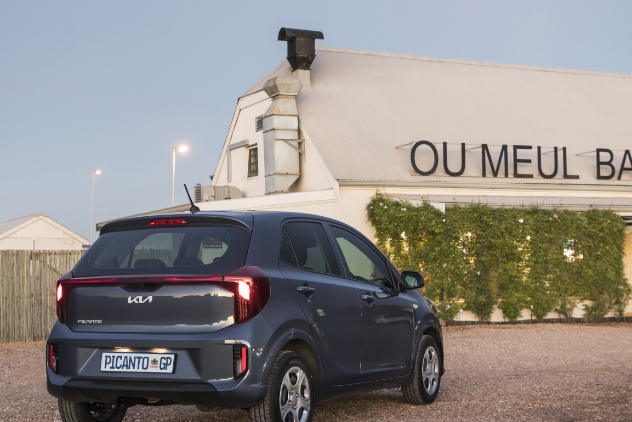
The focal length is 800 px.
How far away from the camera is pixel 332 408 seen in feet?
24.6

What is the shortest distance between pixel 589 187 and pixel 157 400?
1958cm

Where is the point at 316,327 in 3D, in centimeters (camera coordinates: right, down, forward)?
(0, 86, 590)

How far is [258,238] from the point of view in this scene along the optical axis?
562cm

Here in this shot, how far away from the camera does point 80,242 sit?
5537cm

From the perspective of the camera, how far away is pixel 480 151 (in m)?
22.4

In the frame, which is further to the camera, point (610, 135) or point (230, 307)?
point (610, 135)

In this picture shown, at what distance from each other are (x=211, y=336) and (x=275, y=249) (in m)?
0.84

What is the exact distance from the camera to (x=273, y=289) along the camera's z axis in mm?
5481

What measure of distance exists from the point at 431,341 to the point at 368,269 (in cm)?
94

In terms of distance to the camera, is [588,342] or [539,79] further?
[539,79]

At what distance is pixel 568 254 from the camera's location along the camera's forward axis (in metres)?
18.8

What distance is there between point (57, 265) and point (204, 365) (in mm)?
11019

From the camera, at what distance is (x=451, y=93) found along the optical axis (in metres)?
25.4

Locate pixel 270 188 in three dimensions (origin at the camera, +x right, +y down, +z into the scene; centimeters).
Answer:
(-127, -62, 2248)

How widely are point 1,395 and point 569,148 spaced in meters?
19.1

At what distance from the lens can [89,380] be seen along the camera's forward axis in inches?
215

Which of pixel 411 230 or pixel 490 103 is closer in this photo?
pixel 411 230

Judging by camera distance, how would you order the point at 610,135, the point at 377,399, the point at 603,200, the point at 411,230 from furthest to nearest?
1. the point at 610,135
2. the point at 603,200
3. the point at 411,230
4. the point at 377,399

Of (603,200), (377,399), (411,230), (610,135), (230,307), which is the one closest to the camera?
(230,307)

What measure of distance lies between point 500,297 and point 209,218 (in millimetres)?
13531

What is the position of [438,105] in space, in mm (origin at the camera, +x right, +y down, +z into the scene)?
(3689, -3171, 24337)

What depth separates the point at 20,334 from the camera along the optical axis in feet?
49.5
